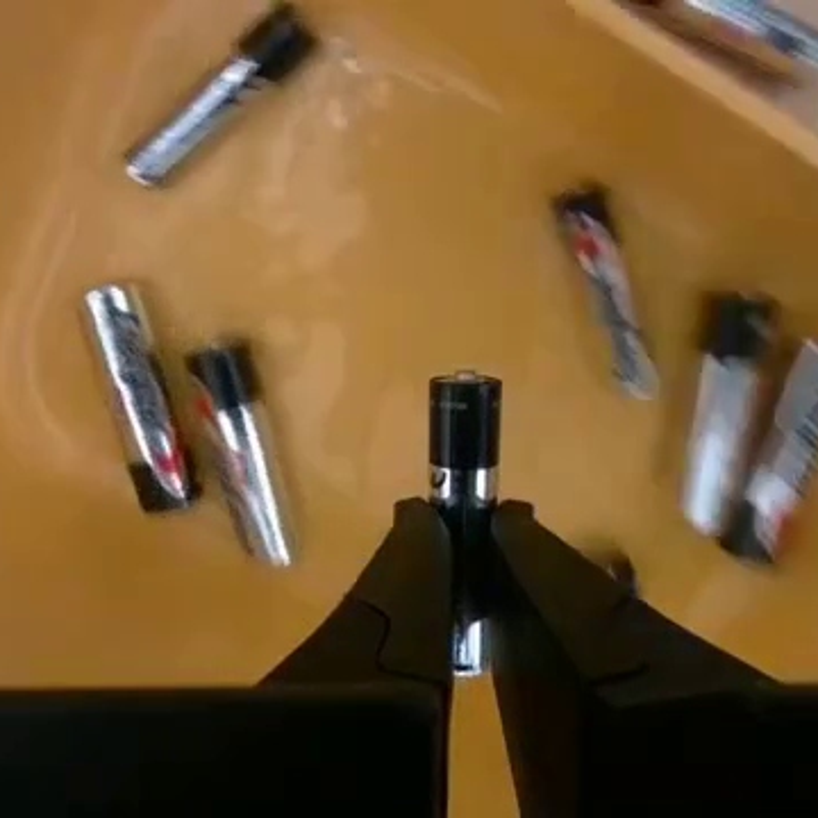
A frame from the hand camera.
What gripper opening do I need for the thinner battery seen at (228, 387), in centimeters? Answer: 1.2 centimeters
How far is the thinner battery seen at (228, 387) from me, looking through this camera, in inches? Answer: 6.1 inches
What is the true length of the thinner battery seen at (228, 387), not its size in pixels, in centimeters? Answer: 5.0 centimeters
